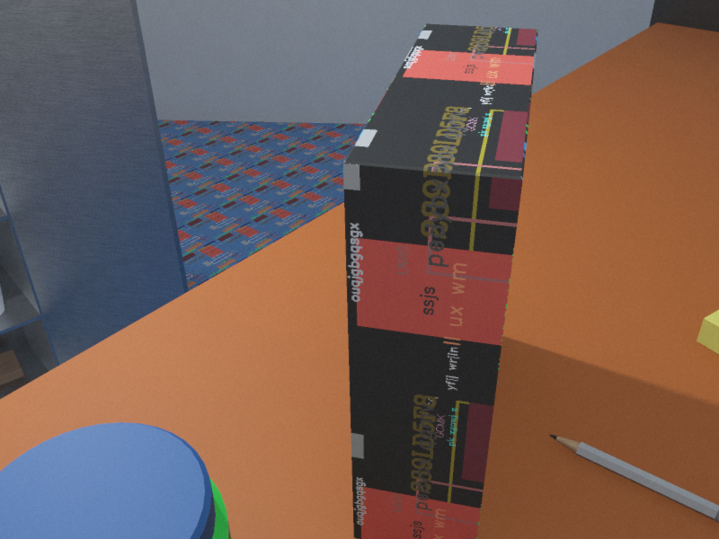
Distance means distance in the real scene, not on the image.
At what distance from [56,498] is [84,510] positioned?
0.01 m

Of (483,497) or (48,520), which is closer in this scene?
(48,520)

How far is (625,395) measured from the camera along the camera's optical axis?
44.2cm

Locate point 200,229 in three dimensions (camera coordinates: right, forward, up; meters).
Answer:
(-0.519, 2.316, 0.131)

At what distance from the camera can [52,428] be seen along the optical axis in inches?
16.77

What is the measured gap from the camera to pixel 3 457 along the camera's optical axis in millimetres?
407

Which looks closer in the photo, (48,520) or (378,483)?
(48,520)

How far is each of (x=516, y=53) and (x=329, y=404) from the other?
0.23 metres

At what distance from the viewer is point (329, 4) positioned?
278.2 centimetres

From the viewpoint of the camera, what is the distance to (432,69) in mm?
324

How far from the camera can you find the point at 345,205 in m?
0.25

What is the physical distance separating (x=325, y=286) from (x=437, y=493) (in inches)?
9.67

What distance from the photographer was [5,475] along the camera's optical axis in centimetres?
24.6

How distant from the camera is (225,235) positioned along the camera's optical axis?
7.481ft

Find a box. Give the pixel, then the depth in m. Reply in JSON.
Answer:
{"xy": [433, 277], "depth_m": 0.261}

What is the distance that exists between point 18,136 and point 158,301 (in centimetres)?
32.8

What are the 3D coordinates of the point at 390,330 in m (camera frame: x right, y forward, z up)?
(0.012, 0.279, -0.024)

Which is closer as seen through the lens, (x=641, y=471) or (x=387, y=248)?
(x=387, y=248)
